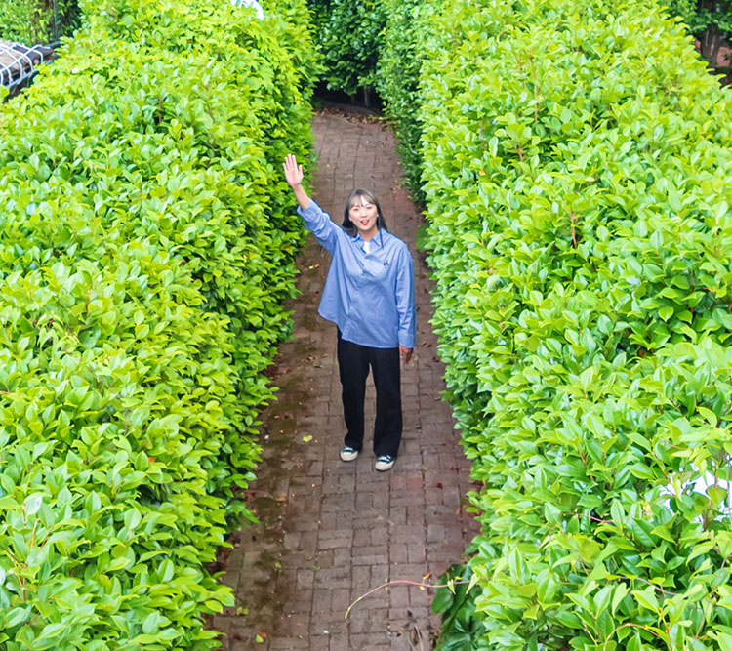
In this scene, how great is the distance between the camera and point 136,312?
3615mm

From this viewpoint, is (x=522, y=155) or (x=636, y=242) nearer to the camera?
(x=636, y=242)

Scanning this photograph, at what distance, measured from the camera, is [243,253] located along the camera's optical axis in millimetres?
5383

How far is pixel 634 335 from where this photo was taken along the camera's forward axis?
3150 millimetres

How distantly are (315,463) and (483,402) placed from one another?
2.05 metres

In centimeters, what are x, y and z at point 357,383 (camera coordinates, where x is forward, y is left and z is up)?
(603, 6, -43)

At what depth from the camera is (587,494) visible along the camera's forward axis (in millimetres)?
2607

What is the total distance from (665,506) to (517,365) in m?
1.28

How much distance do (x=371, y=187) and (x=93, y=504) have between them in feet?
28.2

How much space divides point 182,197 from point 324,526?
8.37ft

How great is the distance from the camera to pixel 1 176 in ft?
16.1

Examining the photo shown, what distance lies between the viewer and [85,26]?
859 cm

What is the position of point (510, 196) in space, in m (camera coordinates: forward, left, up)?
(4.27, -0.77, 0.69)

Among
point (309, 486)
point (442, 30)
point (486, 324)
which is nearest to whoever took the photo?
point (486, 324)

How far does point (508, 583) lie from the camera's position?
247 cm

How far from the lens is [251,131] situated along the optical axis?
6020 mm

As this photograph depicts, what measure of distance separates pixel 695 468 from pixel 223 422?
8.14 feet

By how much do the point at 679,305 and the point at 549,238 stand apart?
863mm

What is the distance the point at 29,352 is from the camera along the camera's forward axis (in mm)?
3309

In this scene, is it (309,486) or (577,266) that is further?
(309,486)

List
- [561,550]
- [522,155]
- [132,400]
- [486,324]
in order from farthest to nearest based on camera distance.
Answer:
[522,155] → [486,324] → [132,400] → [561,550]

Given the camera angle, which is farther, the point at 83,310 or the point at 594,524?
the point at 83,310

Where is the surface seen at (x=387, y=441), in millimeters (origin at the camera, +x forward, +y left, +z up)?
(6188, -170, -897)
